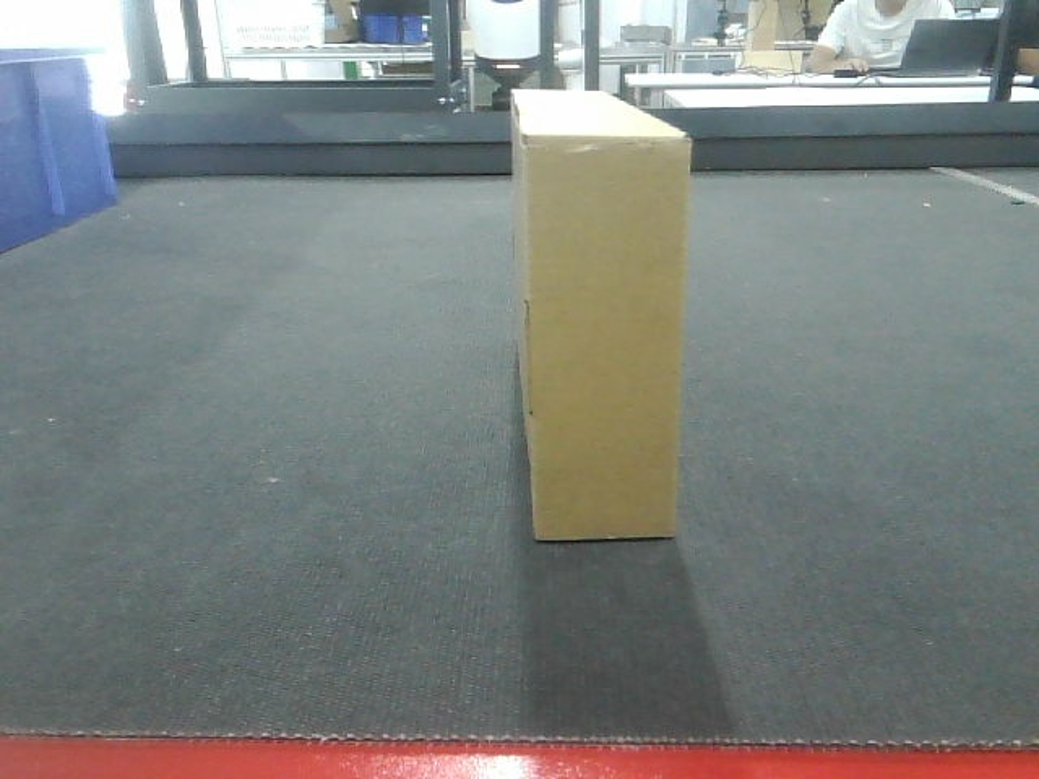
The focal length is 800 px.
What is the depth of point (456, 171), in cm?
104.8
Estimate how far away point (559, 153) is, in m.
0.255
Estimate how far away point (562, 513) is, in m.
0.302
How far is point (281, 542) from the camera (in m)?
0.324
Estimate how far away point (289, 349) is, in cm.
52.9
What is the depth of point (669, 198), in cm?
25.9
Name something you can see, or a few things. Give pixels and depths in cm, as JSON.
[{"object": "brown cardboard box", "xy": [603, 176], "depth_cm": 25.6}, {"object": "black metal frame post", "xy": [447, 91], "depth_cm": 177.4}, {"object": "dark grey conveyor belt", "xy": [265, 461], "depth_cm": 38.9}, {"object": "blue plastic shelf bin", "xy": [57, 159], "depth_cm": 79.9}]
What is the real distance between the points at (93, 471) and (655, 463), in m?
0.268
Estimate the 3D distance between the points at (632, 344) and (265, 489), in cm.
18.7
